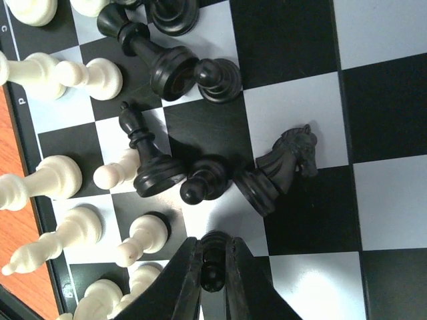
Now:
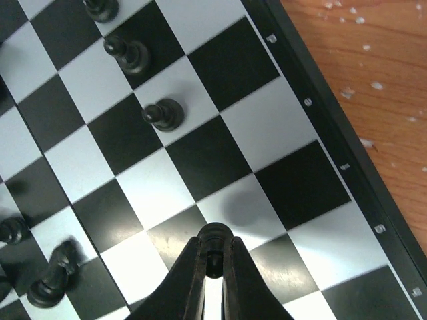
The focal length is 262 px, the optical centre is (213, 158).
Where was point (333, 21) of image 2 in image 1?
out of view
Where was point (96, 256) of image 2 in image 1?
[342, 166]
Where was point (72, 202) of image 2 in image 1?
[342, 68]
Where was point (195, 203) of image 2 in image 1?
out of view
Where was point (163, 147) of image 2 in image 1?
out of view
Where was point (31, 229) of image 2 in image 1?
[245, 91]
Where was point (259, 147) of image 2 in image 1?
out of view
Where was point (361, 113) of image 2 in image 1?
out of view
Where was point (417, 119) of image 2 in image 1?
out of view
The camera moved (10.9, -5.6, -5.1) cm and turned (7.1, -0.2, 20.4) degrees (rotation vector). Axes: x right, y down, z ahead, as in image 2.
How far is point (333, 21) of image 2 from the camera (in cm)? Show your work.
Match in image 1: out of view, so can't triangulate
Depth by eye: about 12.3 cm
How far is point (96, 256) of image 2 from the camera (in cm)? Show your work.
Match in image 1: (342, 166)
Lens distortion: small
With the camera's turn undone = (342, 166) rotated by (-7.1, 0.2, -20.4) degrees = (344, 152)
Parallax in x = 344 - 96 = 248 px
Pixels from centre = 344 - 213 = 131 px
Depth = (focal length * move right - pixels from centre * move ahead) / parallax = (262 * 10.9 - 131 * (-5.1)) / 248 = (2855.8 - (-668.1)) / 248 = 3523.9 / 248 = 14.2 cm
